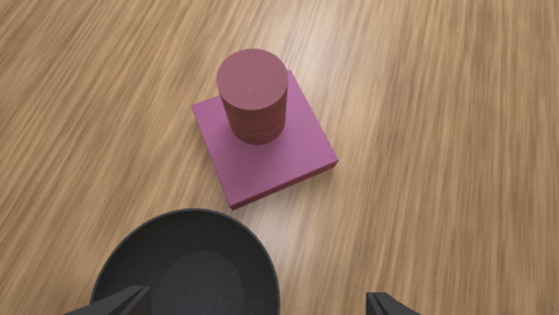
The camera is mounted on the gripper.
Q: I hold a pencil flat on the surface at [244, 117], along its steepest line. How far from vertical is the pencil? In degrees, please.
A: 0
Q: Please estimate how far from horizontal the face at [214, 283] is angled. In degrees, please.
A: 0
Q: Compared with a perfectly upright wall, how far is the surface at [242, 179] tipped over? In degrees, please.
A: 90
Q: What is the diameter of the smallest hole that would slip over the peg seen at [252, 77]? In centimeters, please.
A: 3.8
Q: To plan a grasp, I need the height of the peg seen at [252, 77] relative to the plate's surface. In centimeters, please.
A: 4.7
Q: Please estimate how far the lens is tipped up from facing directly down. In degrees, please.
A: 20
